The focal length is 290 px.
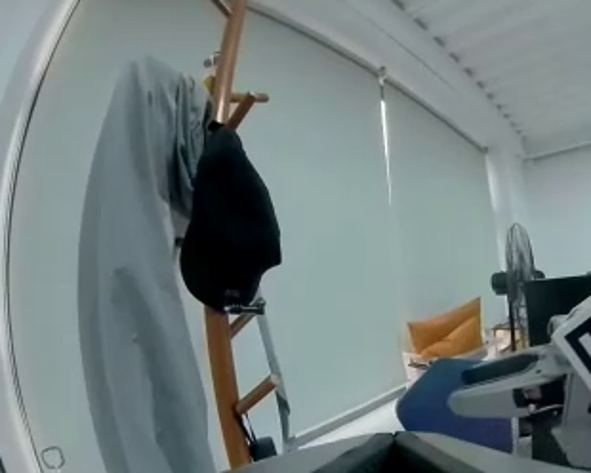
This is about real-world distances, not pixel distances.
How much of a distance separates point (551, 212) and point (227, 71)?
3.92 metres

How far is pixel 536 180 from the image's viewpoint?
288.8 centimetres

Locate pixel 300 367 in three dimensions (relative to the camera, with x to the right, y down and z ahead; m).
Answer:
(-0.002, 0.548, 1.162)

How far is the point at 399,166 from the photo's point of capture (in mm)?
1760

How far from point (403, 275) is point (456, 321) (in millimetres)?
418

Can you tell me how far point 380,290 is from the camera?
1.48m

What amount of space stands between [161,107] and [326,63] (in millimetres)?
1518

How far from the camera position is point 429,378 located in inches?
31.66

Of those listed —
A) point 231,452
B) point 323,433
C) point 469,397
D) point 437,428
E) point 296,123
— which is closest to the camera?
point 469,397

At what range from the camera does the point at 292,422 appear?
108.5cm

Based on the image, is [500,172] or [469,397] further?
[500,172]

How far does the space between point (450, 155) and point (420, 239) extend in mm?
968

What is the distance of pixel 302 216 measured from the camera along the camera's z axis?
132.2cm

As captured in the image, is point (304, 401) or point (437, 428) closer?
point (437, 428)

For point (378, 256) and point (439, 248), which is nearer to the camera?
point (378, 256)

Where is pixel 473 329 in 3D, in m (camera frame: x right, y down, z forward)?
(0.958, 0.496, 1.302)

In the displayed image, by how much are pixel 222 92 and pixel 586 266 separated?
12.874 ft

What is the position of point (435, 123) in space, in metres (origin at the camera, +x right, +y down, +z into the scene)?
(1.074, -0.978, 2.136)

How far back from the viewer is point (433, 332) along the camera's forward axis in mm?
1374

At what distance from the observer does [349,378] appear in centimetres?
126.9

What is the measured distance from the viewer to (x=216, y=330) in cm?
38.6

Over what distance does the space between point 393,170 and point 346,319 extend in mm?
976

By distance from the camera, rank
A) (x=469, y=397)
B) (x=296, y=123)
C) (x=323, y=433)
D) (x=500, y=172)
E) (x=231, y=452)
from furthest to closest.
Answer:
(x=500, y=172)
(x=296, y=123)
(x=323, y=433)
(x=231, y=452)
(x=469, y=397)
